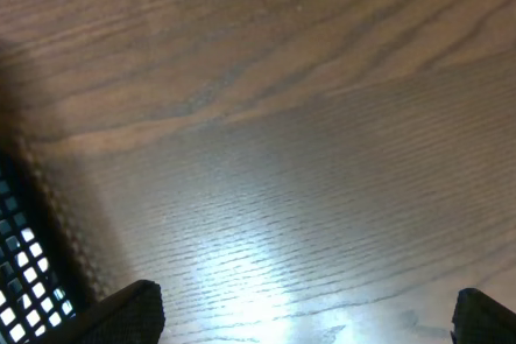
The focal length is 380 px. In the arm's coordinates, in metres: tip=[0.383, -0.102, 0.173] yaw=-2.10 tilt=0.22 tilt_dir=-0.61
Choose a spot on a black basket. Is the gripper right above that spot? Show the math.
Black basket: pixel (12, 292)
Where the gripper would land: (302, 169)
Error right in the image ≈ -0.182 m
Error up in the image ≈ -0.068 m
Image right, in the arm's axes = (cos(yaw), sin(yaw)) = (cos(-2.10), sin(-2.10)) = (-0.505, -0.863)
Image up, in the arm's axes = (-sin(yaw), cos(yaw)) = (0.863, -0.505)
Move = error right × image right + error up × image up = -0.182 × (-0.505, -0.863) + (-0.068) × (0.863, -0.505) = (0.033, 0.191) m
New position = tip + move = (0.383, -0.102) + (0.033, 0.191) = (0.416, 0.089) m
Distance to move = √(0.033² + 0.191²) = 0.194 m
Lined up (within 0.02 m)? 0.194 ≥ 0.02, so no
